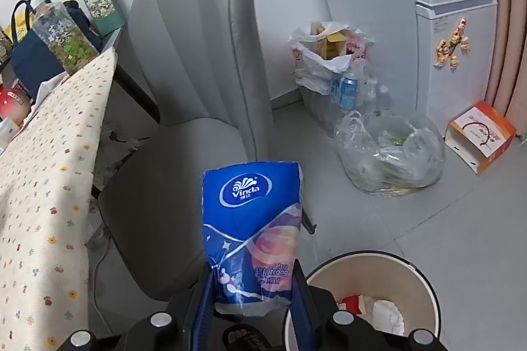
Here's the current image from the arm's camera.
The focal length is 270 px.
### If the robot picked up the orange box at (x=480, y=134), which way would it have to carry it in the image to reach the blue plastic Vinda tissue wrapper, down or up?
down

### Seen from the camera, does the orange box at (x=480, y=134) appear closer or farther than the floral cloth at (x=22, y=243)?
farther

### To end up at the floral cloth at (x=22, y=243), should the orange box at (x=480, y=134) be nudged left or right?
left

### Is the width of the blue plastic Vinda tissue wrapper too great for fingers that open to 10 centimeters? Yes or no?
no

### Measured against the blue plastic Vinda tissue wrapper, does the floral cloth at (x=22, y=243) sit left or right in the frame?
left

